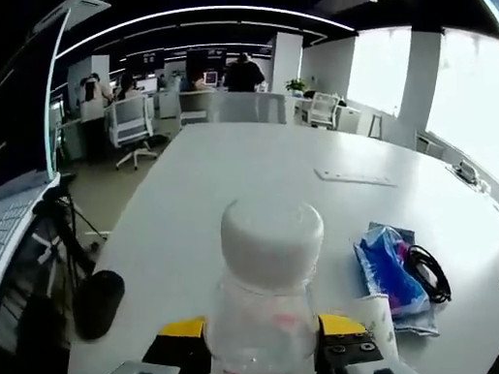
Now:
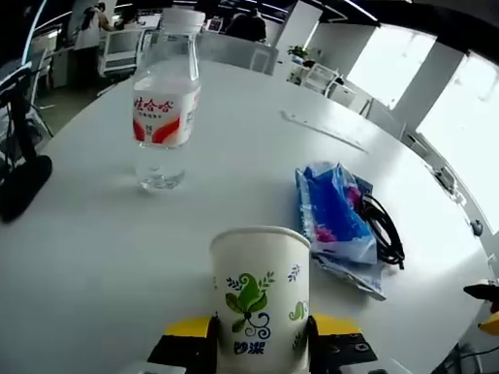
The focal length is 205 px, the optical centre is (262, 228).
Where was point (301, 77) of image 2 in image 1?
[306, 109]
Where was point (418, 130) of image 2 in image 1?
[427, 129]
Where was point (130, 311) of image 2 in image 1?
out of view
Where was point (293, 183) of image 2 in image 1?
[352, 255]
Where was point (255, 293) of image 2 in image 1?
out of view
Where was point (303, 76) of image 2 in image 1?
[308, 107]
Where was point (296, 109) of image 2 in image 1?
[324, 160]
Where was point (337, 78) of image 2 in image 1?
[339, 102]
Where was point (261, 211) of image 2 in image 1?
[334, 293]
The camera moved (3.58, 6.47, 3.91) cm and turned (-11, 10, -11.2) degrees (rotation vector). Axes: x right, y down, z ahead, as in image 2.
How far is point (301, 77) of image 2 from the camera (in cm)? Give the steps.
Same point in image 1: (306, 109)
Lens distortion: too large to triangulate
Estimated depth: about 253.9 cm
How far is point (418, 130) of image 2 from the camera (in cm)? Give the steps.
Same point in image 1: (427, 129)
Lens distortion: too large to triangulate
Estimated depth: about 197.3 cm
